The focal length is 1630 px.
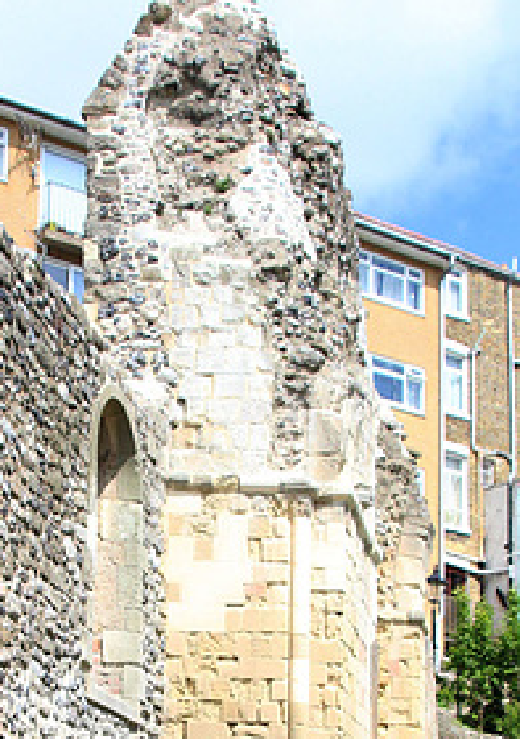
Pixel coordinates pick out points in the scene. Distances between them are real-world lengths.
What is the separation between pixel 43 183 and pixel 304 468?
18930 mm

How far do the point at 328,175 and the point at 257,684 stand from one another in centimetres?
454

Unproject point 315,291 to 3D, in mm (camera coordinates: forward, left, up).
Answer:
(13713, -454, 638)

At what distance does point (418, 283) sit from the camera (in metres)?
39.5

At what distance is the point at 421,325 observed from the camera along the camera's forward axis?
39.1 meters

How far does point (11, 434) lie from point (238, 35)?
5988mm

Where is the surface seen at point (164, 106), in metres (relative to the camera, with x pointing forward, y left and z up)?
(14.15, 0.82, 2.23)

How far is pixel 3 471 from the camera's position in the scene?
9.12 metres

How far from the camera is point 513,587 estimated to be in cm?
3951

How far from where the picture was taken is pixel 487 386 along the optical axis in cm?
4122

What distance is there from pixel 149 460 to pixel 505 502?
28.4 meters

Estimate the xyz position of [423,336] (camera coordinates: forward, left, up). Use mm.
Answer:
(39124, -3838, 755)

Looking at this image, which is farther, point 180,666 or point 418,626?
point 418,626

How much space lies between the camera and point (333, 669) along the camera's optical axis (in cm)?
1265

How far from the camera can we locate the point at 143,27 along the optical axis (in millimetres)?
14354

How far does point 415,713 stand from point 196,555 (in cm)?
653

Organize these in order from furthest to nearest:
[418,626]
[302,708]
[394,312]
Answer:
1. [394,312]
2. [418,626]
3. [302,708]

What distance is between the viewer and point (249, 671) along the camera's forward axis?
12584 mm

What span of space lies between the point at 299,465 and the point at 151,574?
1515mm

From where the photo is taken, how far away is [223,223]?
44.6 feet

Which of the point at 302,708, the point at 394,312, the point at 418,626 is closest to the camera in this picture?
the point at 302,708

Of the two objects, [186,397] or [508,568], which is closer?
[186,397]
